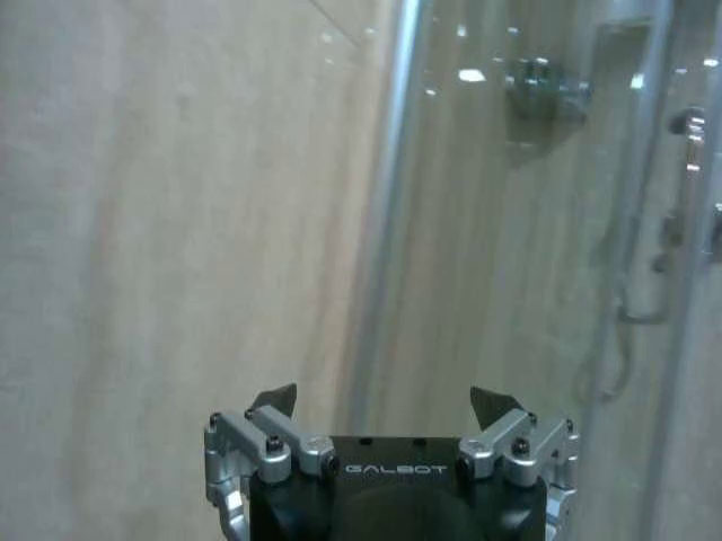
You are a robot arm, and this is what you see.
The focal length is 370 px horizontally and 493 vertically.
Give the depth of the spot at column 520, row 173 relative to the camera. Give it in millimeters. Roughly 1364 millimeters
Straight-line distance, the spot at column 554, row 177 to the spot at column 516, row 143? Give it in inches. Roughly 6.6 inches
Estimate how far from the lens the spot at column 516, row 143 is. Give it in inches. Roughly 54.0 inches
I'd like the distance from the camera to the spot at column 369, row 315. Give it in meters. Roughly 0.706 meters
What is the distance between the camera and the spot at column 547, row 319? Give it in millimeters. Roughly 1286 millimeters
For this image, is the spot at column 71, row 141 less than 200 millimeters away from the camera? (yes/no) No
